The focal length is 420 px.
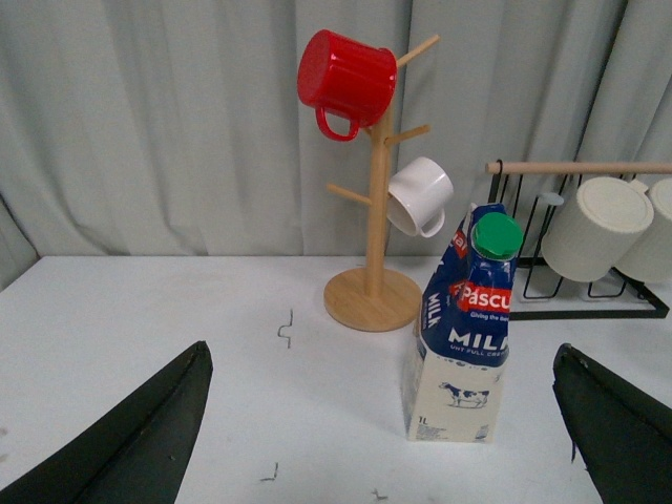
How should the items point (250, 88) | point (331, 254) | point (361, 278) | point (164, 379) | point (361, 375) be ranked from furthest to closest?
point (331, 254) > point (361, 278) > point (250, 88) > point (361, 375) > point (164, 379)

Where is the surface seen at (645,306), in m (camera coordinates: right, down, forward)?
(0.400, 0.062, 0.537)

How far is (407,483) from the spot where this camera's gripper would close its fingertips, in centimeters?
28.5

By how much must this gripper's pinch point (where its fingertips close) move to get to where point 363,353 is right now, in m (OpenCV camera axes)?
(0.022, 0.084, 0.363)

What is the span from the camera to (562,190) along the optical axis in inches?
20.72

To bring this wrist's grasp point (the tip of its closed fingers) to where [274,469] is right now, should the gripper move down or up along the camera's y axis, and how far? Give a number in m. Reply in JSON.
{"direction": "down", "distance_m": 0.154}

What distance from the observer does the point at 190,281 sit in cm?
59.1

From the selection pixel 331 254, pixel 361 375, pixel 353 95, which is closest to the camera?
pixel 353 95

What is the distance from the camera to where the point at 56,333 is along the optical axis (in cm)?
50.0

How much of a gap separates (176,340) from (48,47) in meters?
0.36

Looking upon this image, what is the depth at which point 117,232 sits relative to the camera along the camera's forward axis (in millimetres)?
612

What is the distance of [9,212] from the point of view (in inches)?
23.19

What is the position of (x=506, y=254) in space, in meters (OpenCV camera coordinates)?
(0.112, -0.003, 0.276)

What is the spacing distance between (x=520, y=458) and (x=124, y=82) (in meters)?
0.56

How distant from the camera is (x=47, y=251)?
638 mm

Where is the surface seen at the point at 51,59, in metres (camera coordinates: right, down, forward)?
(-0.320, -0.224, 0.468)

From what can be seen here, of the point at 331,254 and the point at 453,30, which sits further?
the point at 331,254

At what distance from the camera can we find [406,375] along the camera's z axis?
420 mm

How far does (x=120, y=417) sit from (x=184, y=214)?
554mm

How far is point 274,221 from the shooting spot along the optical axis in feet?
1.95

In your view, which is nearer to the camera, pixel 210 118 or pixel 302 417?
pixel 302 417

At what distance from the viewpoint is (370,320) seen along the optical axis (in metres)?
0.49

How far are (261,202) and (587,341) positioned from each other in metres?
0.44

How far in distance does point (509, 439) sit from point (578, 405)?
322mm

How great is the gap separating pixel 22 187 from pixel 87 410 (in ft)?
1.13

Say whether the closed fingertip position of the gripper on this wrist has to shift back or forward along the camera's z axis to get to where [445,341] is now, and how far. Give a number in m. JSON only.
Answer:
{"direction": "forward", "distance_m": 0.207}

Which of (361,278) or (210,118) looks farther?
(361,278)
